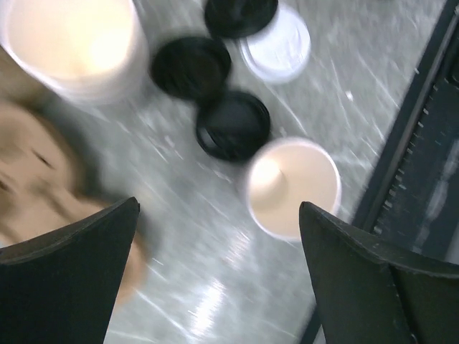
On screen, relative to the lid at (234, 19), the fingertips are lower.
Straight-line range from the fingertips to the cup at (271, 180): 212 millimeters.
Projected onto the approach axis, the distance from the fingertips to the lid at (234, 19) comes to 254 millimeters.
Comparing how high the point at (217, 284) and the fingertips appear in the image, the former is lower.
